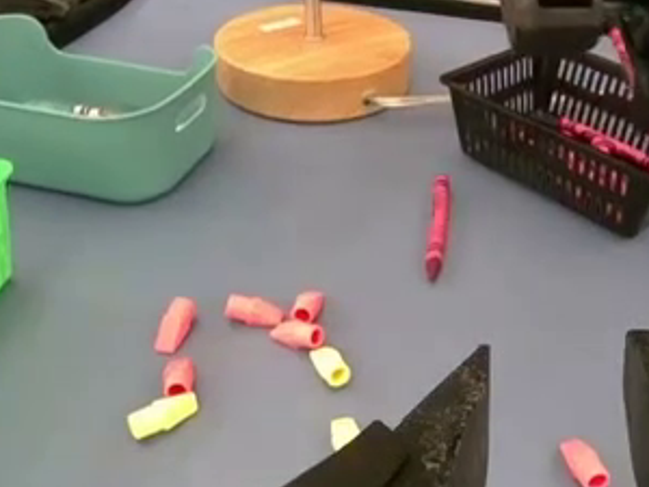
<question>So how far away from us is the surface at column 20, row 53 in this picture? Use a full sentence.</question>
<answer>The surface at column 20, row 53 appears at a camera distance of 48.2 centimetres.</answer>
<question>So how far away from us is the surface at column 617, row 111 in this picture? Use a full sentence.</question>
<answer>The surface at column 617, row 111 appears at a camera distance of 43.4 centimetres.</answer>
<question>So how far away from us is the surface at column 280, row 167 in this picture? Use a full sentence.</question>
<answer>The surface at column 280, row 167 appears at a camera distance of 44.0 centimetres.</answer>
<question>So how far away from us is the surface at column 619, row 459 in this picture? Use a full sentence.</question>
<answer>The surface at column 619, row 459 appears at a camera distance of 26.2 centimetres.</answer>
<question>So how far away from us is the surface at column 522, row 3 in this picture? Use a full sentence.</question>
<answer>The surface at column 522, row 3 appears at a camera distance of 24.5 centimetres.</answer>
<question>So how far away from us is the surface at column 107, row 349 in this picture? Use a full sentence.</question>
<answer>The surface at column 107, row 349 appears at a camera distance of 32.9 centimetres.</answer>
